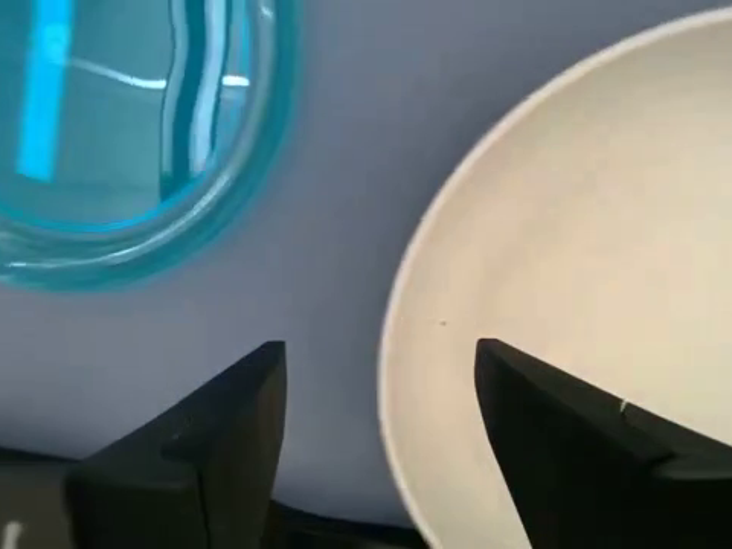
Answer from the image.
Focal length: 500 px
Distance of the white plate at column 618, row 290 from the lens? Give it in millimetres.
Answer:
About 173mm.
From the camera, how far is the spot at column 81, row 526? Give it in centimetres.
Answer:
About 3.5cm.
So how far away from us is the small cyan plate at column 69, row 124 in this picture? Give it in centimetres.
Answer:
About 15.8cm.
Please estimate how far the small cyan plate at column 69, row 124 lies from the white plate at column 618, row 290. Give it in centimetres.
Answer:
About 19.4cm.
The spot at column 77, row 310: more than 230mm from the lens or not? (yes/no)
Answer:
No.
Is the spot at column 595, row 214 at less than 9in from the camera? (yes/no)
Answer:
Yes.
